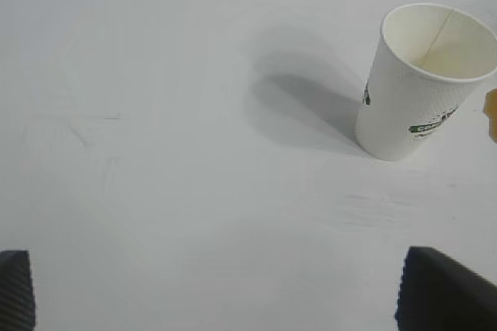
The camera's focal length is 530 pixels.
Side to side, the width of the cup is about 80 millimeters.
